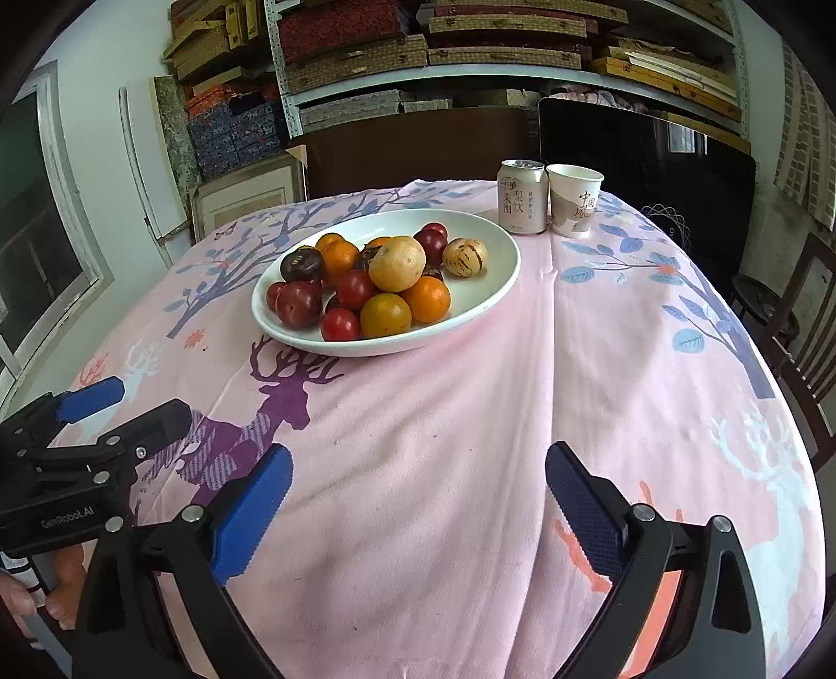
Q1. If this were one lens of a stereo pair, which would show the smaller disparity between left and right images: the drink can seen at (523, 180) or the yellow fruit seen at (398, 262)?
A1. the drink can

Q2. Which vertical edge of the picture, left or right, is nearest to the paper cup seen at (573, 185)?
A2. right

